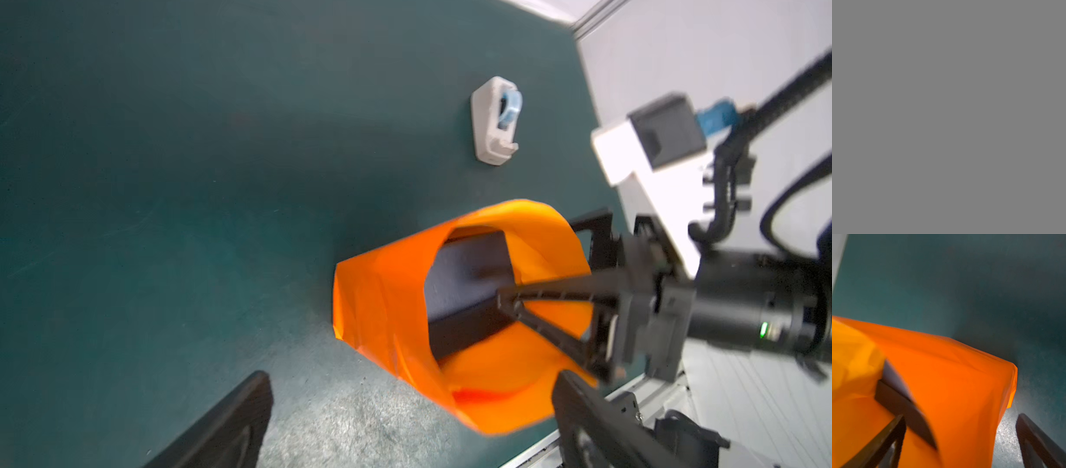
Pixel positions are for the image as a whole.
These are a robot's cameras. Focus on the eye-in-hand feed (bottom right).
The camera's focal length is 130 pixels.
Which object has the greater depth, the point at x=893, y=241 or the point at x=1050, y=450? Answer in a sentence.
The point at x=893, y=241 is further.

How far does the point at x=978, y=322 sit from the point at x=1027, y=311? Give it in centimetres. Round it. Tell me briefly.
Roughly 8 centimeters in a straight line.

Tell me the distance from the viewpoint to the point at x=1027, y=311. Give it in centimetres. Round it. Tell me briefly.
Approximately 21 centimeters.

